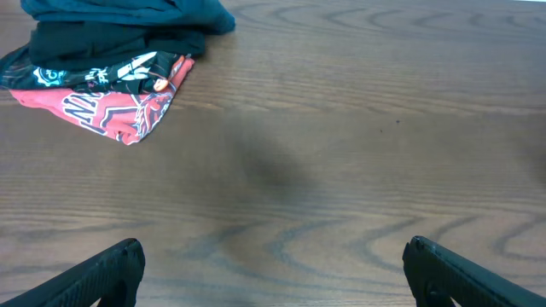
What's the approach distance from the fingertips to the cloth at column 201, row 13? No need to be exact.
37cm.
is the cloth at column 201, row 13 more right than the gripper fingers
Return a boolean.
False
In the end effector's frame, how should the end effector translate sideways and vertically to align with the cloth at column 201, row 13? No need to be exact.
11cm left; 8cm up.
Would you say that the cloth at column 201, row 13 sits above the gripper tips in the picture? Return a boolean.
True.
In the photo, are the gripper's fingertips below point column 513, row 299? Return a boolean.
False.
